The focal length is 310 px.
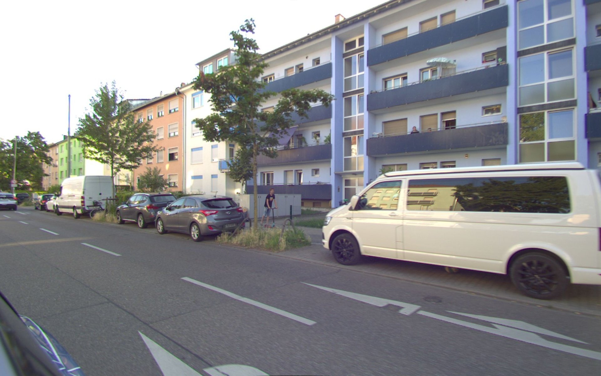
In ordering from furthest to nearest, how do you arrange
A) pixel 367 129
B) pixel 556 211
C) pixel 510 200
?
pixel 367 129 > pixel 510 200 > pixel 556 211

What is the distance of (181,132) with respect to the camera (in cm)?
3471

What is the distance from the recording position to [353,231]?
662 cm

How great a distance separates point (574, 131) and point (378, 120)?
966cm

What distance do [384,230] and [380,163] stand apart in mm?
14614

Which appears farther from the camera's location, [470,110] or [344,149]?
[344,149]

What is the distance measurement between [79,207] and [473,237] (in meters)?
21.5

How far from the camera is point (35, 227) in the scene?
13.4 m

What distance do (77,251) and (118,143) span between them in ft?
34.9

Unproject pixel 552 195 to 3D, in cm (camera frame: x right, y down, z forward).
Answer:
(378, 13, 460)

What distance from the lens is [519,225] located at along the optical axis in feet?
15.8

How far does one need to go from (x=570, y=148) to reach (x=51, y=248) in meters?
20.0

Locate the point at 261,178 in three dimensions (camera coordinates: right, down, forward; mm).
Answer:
(-3045, -733, 27961)

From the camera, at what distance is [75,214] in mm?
19335

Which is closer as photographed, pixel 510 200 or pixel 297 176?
pixel 510 200

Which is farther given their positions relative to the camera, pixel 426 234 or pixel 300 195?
pixel 300 195

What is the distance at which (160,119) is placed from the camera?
3799cm

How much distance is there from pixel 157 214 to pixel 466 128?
15070 mm

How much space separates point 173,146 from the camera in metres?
35.9

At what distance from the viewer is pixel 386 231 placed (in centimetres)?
618

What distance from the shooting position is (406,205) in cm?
598

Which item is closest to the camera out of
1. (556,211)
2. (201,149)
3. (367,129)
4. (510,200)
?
(556,211)

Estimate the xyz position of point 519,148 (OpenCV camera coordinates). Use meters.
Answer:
(11.03, -1.85, 15.39)
